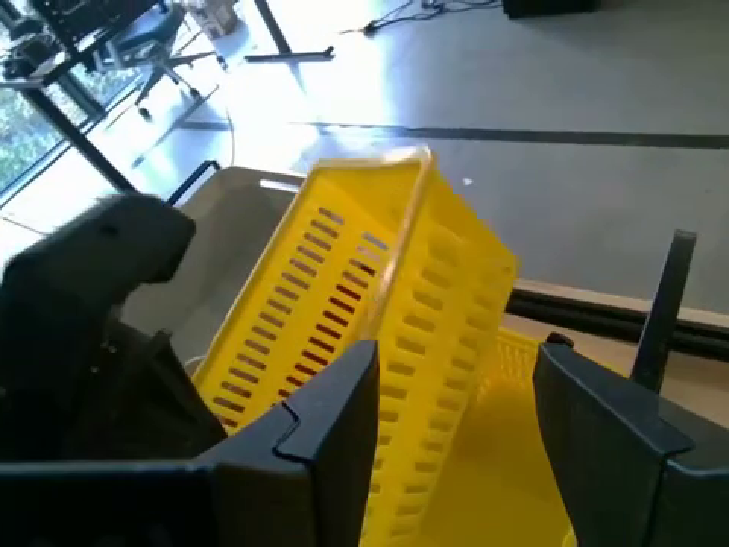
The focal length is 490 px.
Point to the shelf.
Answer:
[664,318]

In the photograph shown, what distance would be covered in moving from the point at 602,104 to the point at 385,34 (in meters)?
1.630

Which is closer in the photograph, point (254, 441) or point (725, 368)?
point (254, 441)

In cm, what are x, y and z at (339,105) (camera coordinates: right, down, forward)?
(-12.7, -90.0, 267.5)

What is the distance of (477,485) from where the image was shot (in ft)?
1.109

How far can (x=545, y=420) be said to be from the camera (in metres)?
0.093

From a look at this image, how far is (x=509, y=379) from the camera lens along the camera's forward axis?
35.8 cm

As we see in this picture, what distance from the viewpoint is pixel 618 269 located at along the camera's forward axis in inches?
53.66

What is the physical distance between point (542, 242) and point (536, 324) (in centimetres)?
120.5

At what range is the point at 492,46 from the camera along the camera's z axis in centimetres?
248.4

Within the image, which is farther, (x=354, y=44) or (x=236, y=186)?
(x=354, y=44)

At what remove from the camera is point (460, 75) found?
2.416 metres

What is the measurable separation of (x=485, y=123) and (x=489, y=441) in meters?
1.946

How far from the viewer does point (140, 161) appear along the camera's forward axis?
10.329 ft

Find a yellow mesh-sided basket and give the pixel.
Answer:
(372, 289)

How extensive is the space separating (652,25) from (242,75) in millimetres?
2502

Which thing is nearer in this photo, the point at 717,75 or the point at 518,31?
the point at 717,75

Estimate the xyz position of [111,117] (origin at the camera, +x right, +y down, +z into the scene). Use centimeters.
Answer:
(-173.6, -107.7, 359.1)

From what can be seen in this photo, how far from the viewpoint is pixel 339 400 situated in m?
0.075
